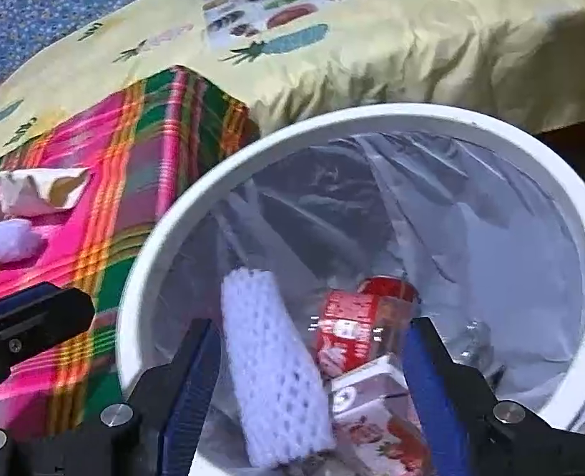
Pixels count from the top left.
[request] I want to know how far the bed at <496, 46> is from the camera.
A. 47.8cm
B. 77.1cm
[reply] A
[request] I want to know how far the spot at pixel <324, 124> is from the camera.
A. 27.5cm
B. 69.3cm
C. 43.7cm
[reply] A
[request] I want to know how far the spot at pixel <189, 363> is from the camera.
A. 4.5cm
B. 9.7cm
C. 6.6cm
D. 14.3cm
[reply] B
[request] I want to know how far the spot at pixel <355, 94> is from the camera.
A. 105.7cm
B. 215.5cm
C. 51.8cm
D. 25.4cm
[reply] C
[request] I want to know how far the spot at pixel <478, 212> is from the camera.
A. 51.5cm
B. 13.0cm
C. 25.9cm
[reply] C
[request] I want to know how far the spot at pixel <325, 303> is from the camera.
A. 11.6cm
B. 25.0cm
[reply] B
